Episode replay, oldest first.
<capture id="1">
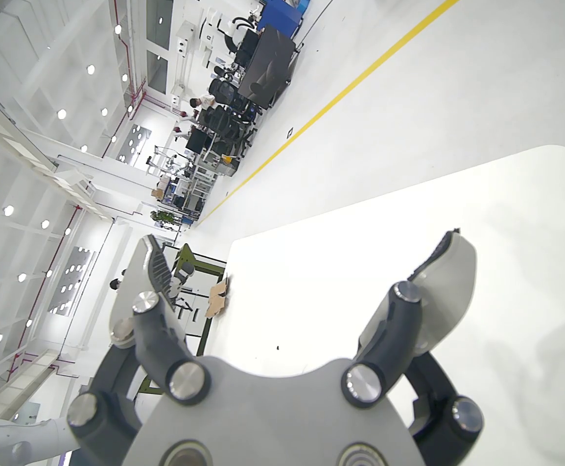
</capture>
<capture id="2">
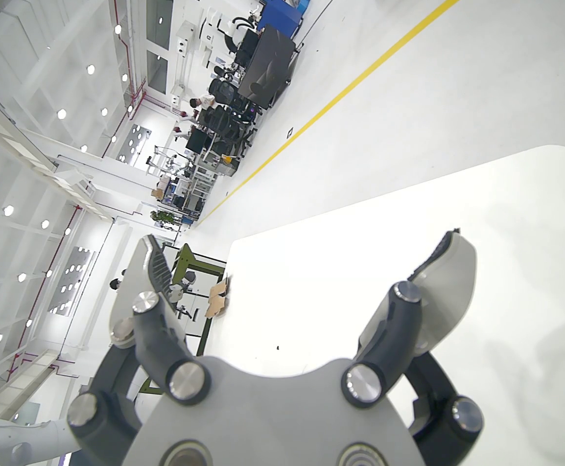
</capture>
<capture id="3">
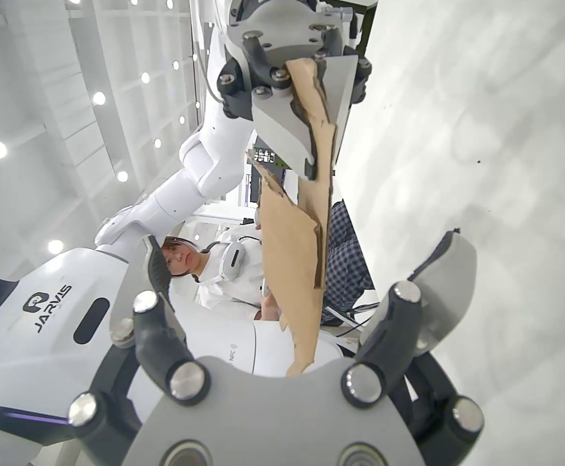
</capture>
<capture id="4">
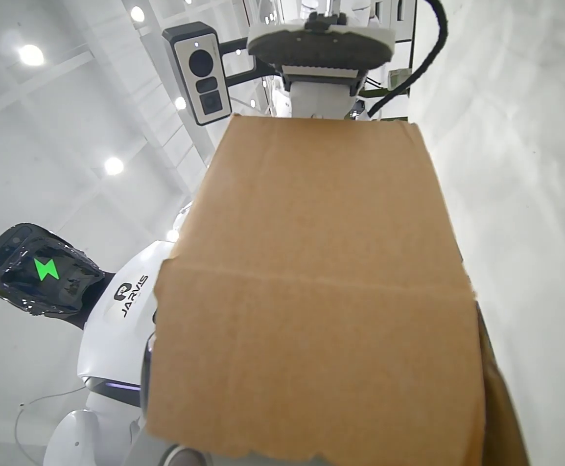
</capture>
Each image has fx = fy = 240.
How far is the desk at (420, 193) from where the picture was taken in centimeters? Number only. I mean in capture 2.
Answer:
29.9
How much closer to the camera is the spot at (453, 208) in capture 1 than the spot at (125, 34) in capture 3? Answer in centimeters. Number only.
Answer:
376.4
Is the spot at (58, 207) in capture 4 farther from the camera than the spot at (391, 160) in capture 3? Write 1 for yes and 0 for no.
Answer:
1
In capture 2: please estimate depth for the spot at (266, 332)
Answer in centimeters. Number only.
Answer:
56.0
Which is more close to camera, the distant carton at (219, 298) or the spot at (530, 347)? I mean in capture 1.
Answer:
spot at (530, 347)
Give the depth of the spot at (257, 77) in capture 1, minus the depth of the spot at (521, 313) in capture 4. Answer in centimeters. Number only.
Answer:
258.8
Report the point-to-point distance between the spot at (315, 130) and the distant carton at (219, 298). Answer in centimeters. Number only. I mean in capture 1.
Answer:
175.0
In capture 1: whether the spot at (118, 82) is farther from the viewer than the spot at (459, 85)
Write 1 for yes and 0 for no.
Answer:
1
